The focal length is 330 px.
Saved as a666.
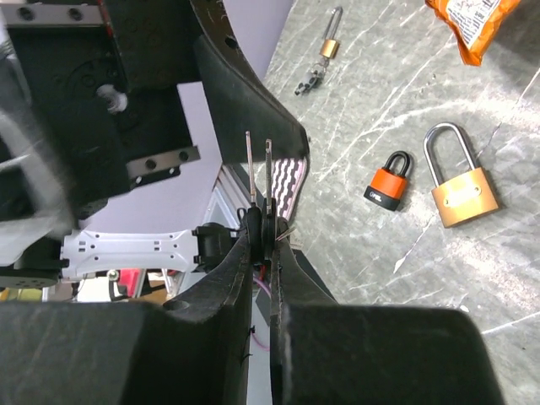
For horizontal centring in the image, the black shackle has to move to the left.
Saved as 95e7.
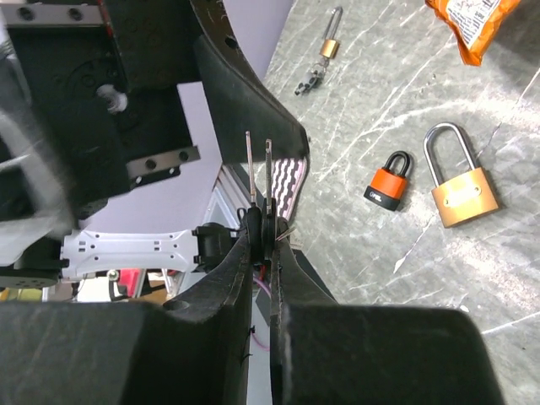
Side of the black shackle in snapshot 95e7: right.
